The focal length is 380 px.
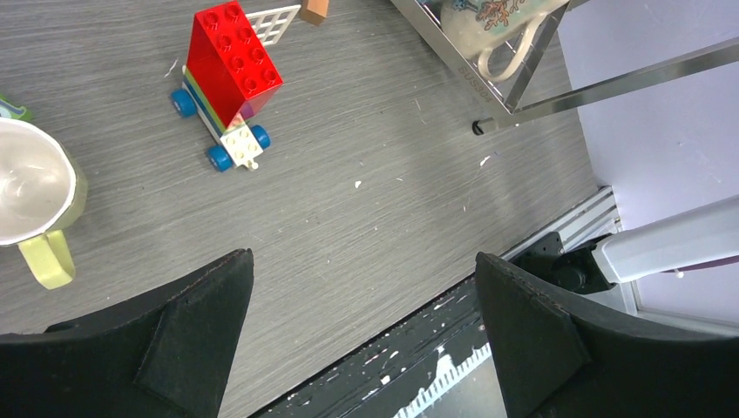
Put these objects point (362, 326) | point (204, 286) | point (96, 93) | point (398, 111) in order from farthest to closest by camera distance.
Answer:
point (398, 111), point (362, 326), point (96, 93), point (204, 286)

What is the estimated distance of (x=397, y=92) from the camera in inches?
20.57

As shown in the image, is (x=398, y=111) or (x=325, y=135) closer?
(x=325, y=135)

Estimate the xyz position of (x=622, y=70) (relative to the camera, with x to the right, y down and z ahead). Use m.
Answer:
(0.454, -0.253, 0.667)

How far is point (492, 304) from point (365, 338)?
38.3 cm

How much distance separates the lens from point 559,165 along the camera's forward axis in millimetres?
698

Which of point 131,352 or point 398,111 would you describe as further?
point 398,111

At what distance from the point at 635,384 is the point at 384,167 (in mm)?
456

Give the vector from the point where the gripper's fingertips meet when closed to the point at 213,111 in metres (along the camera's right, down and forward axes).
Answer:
(-0.139, -0.108, 0.192)

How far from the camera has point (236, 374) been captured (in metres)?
0.41

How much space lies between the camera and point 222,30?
0.26m

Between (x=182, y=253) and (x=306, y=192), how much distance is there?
0.490ft

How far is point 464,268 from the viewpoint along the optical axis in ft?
1.87

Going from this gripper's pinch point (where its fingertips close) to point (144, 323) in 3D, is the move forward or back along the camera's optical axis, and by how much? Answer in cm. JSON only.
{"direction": "back", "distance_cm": 7.2}

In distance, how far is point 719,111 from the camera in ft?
1.94

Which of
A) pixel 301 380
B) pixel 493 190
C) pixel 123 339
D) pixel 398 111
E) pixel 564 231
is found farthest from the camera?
pixel 564 231

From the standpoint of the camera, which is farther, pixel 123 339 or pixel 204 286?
pixel 204 286

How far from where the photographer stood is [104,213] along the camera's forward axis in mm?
351

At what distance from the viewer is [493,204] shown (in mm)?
608

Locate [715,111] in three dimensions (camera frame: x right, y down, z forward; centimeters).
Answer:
(55.3, -15.9, 59.4)

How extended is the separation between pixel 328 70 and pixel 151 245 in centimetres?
28.6

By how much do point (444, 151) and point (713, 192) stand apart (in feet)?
1.61

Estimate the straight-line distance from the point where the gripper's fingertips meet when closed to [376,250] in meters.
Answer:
0.35

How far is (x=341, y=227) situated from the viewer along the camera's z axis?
18.61 inches

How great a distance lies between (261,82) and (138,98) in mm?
182

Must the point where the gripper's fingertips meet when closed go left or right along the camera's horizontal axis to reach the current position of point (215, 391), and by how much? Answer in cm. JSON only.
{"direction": "left", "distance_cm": 4.4}

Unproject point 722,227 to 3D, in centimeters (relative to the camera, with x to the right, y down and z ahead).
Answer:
(35.5, 1.6, 37.4)
